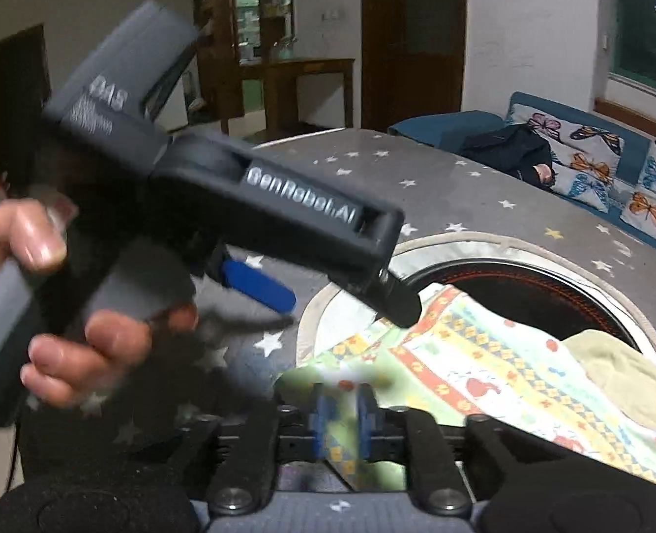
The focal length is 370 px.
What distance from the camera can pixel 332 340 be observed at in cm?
25.6

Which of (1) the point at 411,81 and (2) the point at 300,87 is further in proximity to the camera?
(2) the point at 300,87

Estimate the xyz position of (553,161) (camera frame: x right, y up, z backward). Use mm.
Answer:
(1011, 505, -1383)

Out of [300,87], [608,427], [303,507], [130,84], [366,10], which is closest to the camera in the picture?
[303,507]

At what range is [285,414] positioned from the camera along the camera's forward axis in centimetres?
9.4

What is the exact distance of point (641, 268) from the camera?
0.319 meters

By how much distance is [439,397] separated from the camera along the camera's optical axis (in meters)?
0.193

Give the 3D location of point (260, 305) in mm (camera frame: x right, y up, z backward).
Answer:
(-54, -30, -286)

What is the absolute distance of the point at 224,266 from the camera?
22.3cm

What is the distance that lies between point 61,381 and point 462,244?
357 mm

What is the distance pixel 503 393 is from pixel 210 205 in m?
0.184

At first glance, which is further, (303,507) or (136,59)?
(136,59)

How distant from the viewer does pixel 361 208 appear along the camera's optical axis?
10.9 centimetres

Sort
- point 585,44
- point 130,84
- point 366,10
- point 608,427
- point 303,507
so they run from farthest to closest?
point 366,10 → point 585,44 → point 608,427 → point 130,84 → point 303,507

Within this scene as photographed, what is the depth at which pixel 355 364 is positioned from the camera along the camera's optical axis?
0.211 m

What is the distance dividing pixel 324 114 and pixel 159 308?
3.046 metres

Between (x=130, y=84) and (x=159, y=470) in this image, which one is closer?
(x=159, y=470)

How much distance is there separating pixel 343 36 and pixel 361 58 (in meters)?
0.275

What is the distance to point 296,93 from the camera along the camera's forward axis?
2983 millimetres

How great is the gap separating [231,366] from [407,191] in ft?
1.093

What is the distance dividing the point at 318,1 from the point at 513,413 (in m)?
3.158

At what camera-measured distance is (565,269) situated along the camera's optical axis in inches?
12.75

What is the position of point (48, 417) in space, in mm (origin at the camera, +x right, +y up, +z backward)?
(-204, -102, -190)
